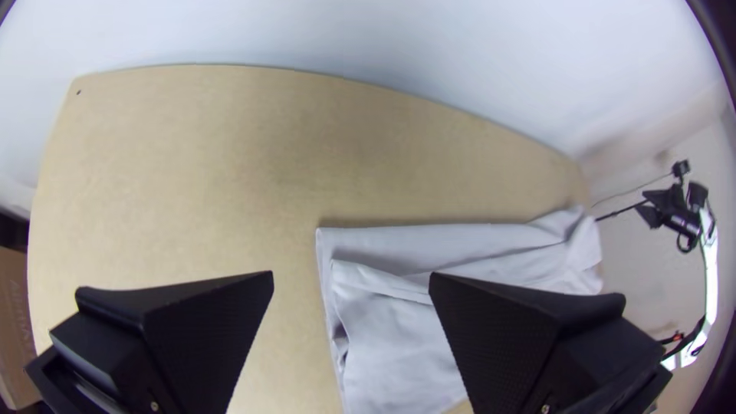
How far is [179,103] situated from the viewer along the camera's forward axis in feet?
0.66

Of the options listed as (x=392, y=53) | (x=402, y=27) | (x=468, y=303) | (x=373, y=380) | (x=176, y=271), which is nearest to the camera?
(x=468, y=303)

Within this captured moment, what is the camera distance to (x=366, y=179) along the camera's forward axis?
0.26 meters

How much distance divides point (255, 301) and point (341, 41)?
28.0cm

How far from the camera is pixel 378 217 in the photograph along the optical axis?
0.26 metres

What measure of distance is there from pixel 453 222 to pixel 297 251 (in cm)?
18.3

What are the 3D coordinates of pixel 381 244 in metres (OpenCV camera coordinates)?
(0.028, 0.032, 0.248)

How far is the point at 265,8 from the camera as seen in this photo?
19.1cm

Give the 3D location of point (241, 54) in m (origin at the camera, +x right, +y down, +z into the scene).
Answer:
(-0.122, -0.174, 0.240)

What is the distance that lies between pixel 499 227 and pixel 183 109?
1.305ft

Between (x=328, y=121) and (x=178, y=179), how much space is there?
158 millimetres

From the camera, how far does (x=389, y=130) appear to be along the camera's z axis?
29.4cm

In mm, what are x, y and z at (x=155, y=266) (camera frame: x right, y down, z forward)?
(-154, 45, 163)

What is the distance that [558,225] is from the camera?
15.69 inches

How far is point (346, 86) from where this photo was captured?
28.8cm

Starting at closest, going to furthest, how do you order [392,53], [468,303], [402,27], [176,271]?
[468,303] → [176,271] → [402,27] → [392,53]

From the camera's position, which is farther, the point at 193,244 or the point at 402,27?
the point at 402,27

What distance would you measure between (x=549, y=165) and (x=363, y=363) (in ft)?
1.93

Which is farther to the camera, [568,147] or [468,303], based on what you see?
[568,147]

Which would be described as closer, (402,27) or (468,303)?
(468,303)

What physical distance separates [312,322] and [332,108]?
213 mm

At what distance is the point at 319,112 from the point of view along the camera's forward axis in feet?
0.86

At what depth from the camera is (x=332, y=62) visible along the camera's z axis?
0.29 m
